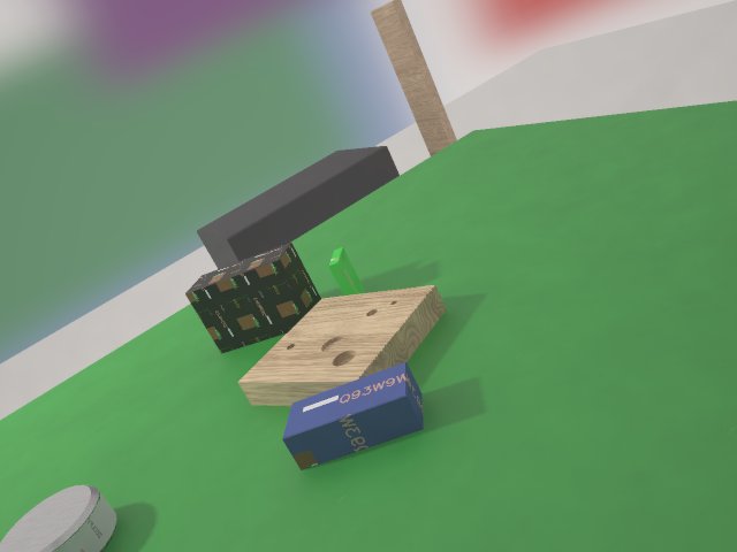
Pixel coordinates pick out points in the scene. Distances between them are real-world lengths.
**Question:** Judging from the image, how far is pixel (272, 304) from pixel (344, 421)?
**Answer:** 0.27 metres

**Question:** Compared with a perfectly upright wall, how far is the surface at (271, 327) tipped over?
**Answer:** 0 deg

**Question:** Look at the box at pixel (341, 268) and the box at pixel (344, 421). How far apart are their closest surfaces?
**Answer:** 0.19 metres

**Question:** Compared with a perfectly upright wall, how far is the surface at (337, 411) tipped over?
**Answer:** 90 deg

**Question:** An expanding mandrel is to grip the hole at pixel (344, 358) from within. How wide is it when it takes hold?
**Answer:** 0.02 metres

